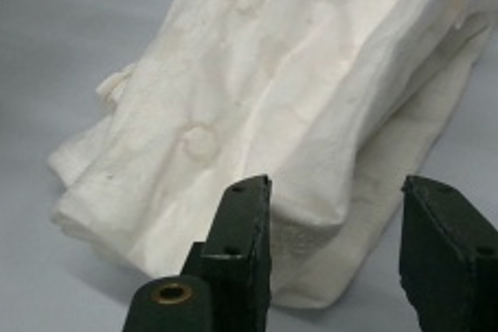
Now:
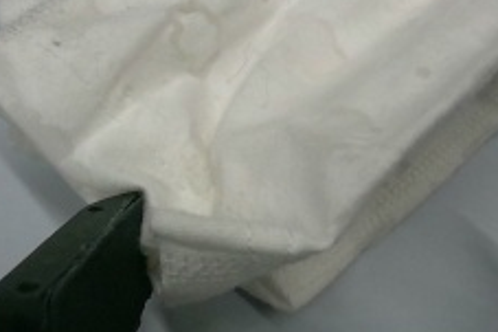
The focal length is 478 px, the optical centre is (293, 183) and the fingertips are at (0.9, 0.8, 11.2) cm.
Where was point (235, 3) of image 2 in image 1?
[220, 113]
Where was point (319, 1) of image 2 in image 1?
[277, 94]
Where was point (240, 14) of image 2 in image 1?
[225, 119]
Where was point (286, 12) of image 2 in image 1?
[258, 109]
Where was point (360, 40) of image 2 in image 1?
[314, 109]
